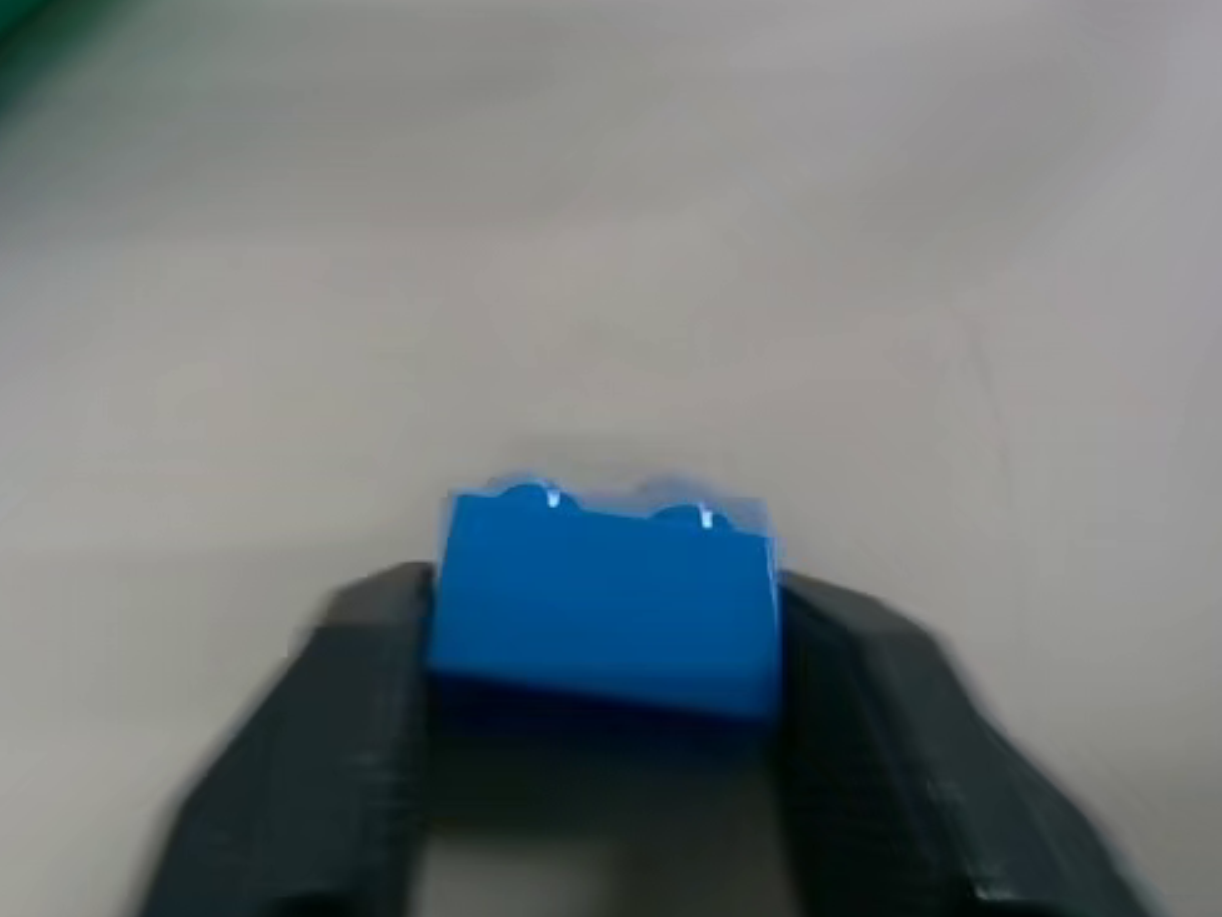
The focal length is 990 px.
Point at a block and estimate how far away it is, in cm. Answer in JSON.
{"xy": [613, 600], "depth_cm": 9.0}
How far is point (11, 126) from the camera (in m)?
0.15
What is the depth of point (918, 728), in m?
0.07
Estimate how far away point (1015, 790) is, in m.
0.07
